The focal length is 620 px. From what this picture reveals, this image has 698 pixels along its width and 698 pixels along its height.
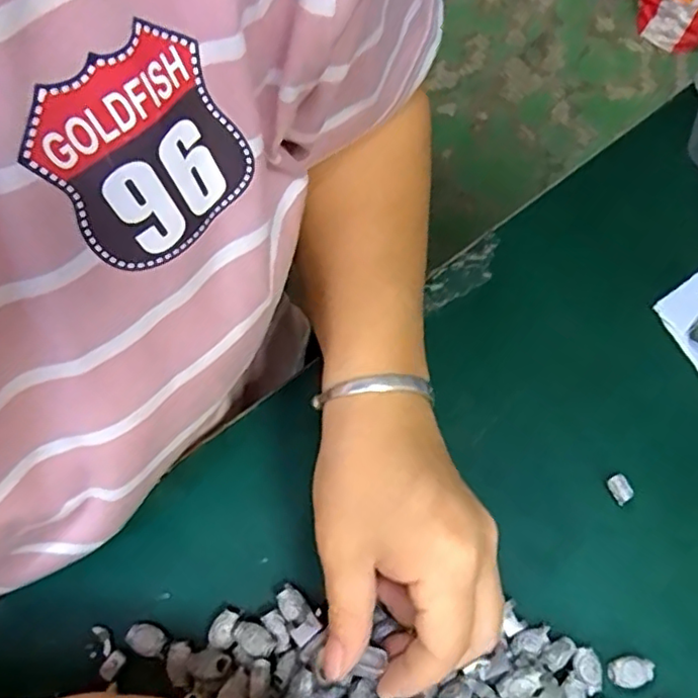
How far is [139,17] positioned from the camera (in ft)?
0.513

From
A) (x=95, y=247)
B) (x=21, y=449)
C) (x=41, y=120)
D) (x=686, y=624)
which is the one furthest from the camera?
(x=686, y=624)

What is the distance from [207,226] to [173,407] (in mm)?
72

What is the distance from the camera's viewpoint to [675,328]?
0.354 metres

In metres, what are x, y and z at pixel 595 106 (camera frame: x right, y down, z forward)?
(0.554, -0.545, 1.368)

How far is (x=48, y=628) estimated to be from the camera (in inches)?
11.75

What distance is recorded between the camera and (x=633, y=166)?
40.2 cm

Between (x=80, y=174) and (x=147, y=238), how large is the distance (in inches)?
1.11

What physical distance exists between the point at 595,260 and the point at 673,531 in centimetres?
16.2

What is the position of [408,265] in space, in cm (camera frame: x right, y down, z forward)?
(2.8, -4.0, 29.5)

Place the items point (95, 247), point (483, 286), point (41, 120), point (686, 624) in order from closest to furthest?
point (41, 120) < point (95, 247) < point (686, 624) < point (483, 286)

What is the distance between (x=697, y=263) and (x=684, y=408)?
0.095m

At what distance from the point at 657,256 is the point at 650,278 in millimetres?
18

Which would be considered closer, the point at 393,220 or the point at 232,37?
the point at 232,37

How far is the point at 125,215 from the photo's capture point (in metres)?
0.182

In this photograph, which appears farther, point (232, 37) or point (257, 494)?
point (257, 494)

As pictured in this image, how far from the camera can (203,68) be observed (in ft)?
0.574

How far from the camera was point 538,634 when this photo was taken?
0.962ft

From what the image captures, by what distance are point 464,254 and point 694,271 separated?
0.139m

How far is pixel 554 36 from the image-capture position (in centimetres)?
151.0

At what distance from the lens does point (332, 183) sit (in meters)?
0.284

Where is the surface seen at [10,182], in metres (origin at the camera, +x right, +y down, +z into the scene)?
(-0.087, -0.043, 0.160)

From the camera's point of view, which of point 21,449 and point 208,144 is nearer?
point 208,144
